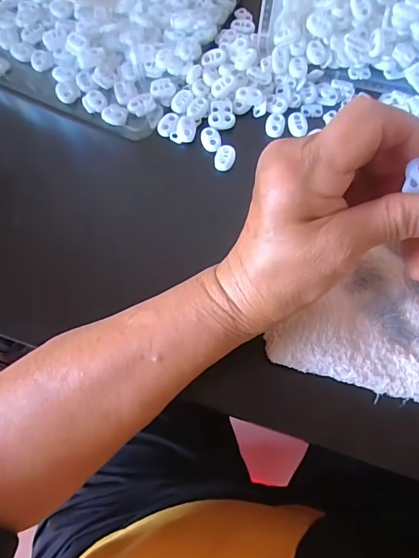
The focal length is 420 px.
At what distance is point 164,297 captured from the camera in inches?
9.50

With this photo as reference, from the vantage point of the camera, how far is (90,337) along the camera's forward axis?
23.8cm

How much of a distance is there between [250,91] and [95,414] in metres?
0.28

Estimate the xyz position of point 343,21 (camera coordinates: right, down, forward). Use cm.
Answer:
(11.1, -21.3, 34.5)

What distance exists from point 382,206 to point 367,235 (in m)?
0.02

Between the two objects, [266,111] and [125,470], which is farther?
[125,470]

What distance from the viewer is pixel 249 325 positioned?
0.23 meters

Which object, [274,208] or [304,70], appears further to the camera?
[304,70]

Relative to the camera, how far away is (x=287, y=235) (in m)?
0.19

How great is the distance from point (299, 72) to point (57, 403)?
0.31 m

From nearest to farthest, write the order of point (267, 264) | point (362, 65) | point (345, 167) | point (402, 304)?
point (345, 167) → point (267, 264) → point (402, 304) → point (362, 65)

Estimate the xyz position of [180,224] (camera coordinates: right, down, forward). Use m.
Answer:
(-0.029, -0.053, 0.410)

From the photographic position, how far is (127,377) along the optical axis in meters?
0.23

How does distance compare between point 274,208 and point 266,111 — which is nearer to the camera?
point 274,208

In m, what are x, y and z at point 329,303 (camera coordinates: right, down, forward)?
(0.079, 0.016, 0.277)

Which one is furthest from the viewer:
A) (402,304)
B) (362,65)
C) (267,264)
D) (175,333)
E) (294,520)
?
(362,65)

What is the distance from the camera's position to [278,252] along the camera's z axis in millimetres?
197

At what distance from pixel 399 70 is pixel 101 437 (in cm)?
36.3

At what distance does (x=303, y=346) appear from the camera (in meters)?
0.27

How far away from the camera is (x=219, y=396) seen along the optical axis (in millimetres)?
285

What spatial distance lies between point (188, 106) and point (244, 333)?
215mm

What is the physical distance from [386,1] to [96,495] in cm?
51.0

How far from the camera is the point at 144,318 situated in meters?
0.23
